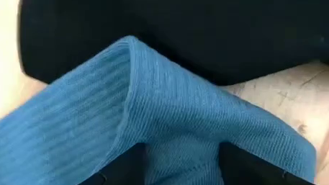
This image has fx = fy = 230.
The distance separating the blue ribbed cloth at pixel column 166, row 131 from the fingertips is 1.5 centimetres.
